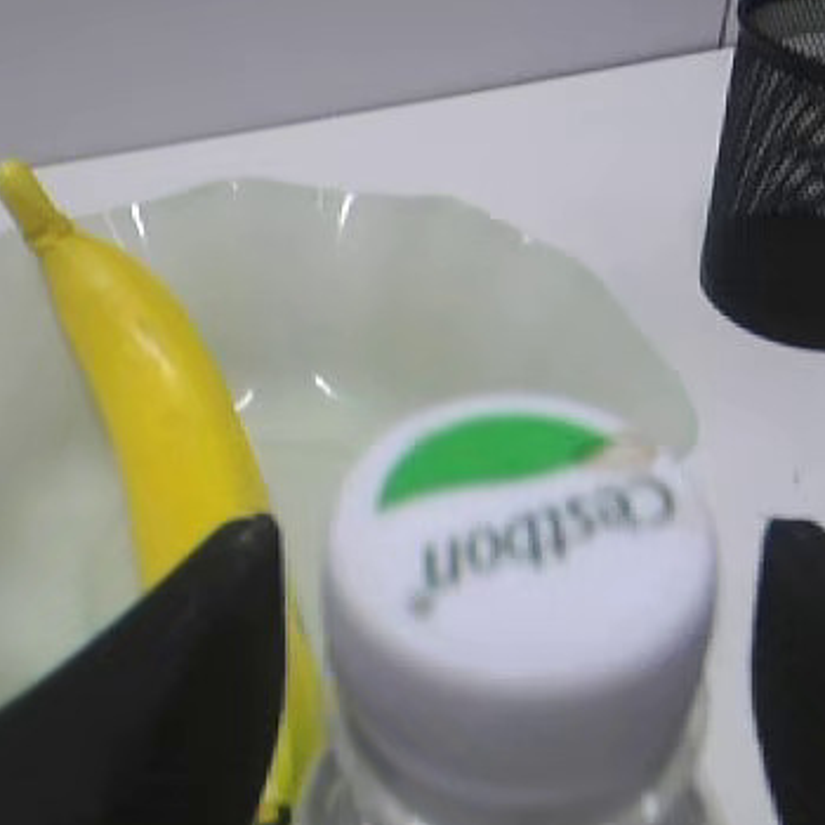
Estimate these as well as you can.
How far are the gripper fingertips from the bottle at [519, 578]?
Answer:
Roughly 3.5 cm
